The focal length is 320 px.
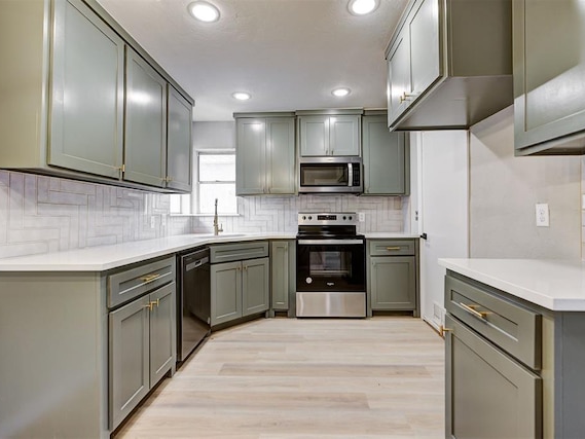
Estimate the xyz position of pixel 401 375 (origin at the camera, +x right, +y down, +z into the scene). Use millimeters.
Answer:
(738, 1055, 2139)

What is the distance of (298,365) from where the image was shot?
2308mm

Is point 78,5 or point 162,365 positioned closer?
point 78,5

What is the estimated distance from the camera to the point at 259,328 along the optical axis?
10.3ft

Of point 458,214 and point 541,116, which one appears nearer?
point 541,116

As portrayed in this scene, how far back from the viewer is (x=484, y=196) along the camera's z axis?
199cm

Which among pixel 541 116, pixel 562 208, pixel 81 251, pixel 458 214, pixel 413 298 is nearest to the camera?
pixel 541 116

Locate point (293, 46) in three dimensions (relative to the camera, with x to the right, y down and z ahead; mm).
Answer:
(10, -1275, 2354)

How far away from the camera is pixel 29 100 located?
1422 mm

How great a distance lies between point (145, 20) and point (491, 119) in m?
2.25

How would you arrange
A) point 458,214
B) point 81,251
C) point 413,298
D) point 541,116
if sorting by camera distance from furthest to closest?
1. point 413,298
2. point 458,214
3. point 81,251
4. point 541,116

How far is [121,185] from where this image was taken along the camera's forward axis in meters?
2.31

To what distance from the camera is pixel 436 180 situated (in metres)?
2.81

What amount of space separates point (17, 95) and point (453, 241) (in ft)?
9.06

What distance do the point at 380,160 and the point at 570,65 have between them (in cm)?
272

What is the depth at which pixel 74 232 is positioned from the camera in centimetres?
201

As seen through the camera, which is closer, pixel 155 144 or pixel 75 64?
pixel 75 64

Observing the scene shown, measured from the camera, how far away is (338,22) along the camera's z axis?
2.06 metres

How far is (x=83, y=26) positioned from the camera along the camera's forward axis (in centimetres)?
164

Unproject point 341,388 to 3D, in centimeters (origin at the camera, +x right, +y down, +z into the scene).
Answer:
(31, 106, 200)

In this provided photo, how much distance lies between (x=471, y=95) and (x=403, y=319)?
2445 mm

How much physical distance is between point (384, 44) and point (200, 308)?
2483 mm

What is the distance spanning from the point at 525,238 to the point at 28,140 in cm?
242
